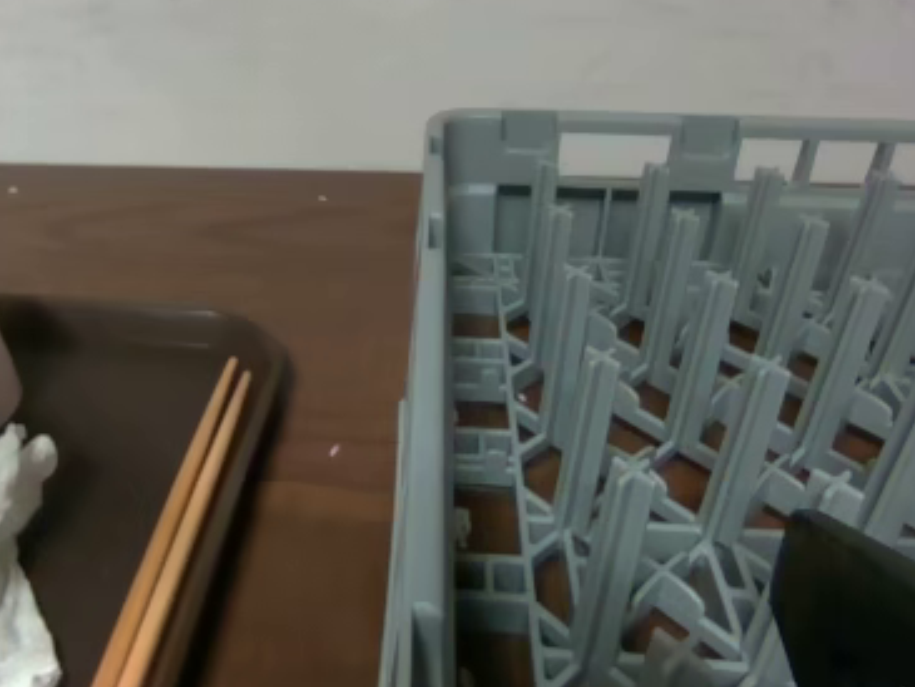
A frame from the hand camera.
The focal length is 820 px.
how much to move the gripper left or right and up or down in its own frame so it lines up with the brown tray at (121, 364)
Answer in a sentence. Go 120mm left and 130mm down.
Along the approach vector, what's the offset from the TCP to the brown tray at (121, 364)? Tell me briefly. Roughly 278mm ahead of the tips.
